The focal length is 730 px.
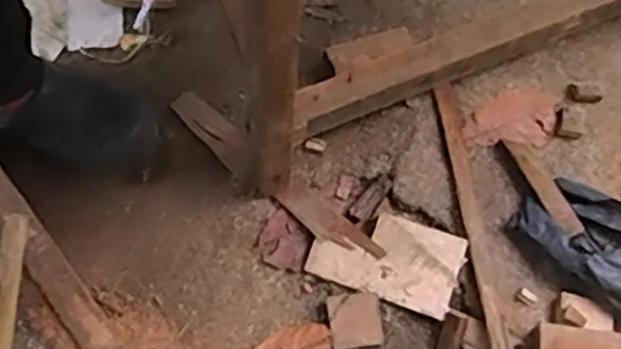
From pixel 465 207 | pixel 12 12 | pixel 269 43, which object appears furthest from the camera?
pixel 465 207

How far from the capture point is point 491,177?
3.083 feet

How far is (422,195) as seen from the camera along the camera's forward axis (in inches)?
36.37

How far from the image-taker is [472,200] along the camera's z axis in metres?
0.93

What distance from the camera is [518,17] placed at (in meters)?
0.91

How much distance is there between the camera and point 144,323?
0.85m

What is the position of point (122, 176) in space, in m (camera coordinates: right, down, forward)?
(-0.240, 0.002, 0.921)

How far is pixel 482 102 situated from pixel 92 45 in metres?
0.54

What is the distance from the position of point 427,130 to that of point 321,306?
274 millimetres

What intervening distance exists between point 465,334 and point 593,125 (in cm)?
34.0

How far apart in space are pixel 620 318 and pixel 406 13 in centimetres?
49.0

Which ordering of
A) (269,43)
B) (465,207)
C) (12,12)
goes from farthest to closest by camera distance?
(465,207)
(12,12)
(269,43)

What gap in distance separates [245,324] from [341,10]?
1.520ft

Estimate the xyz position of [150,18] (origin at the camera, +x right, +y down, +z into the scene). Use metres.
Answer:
(-0.225, -0.220, 1.016)

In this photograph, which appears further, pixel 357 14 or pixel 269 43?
pixel 357 14

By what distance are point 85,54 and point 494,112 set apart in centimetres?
55.9

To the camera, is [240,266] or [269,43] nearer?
[269,43]

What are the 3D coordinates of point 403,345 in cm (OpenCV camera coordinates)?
(11.0, 20.2, 86.5)

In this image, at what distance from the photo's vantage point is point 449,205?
91.9cm

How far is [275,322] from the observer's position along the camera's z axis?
86.5 centimetres

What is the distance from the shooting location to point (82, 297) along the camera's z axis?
2.637 ft

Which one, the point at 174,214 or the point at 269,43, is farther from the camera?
the point at 174,214

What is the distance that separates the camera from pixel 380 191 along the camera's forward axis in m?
0.93
